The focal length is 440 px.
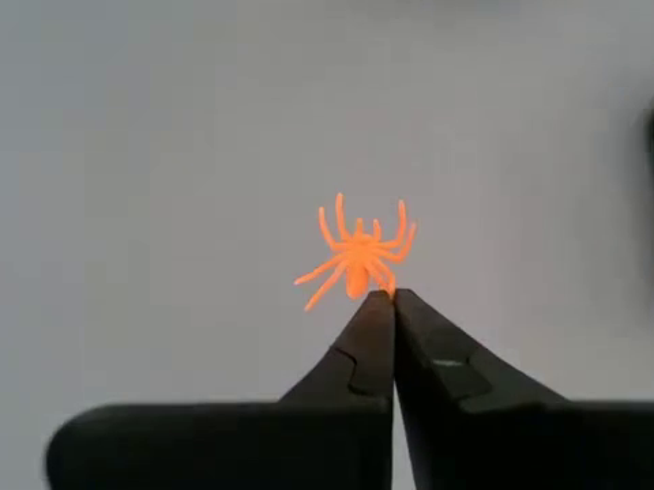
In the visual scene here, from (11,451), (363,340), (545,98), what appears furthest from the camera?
(545,98)

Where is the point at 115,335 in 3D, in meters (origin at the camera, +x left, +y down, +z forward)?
(0.121, 0.052, 0.256)

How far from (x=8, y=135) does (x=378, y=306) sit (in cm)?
27.3

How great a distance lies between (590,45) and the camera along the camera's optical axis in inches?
11.73

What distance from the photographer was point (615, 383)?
26.7 cm

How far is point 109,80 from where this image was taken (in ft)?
0.892

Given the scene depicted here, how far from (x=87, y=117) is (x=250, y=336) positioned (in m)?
0.163

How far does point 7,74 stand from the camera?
0.268m

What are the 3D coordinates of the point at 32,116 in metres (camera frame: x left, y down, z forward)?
(0.175, -0.076, 0.267)

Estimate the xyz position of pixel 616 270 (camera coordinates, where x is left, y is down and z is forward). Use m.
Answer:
(-0.189, 0.016, 0.278)

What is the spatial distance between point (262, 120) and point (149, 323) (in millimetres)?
139

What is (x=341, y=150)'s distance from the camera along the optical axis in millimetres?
279

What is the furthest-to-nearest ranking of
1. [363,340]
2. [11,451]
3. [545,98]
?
1. [545,98]
2. [11,451]
3. [363,340]

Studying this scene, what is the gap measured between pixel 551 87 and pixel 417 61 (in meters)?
0.094

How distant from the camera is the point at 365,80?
285 millimetres

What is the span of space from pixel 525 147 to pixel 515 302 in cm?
10.3

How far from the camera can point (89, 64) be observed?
0.893ft

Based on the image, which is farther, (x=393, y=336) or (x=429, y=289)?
(x=429, y=289)

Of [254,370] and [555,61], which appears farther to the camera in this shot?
[555,61]

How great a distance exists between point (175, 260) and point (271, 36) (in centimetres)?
15.4

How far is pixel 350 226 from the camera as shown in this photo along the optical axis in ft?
0.895

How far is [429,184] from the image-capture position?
28.0cm
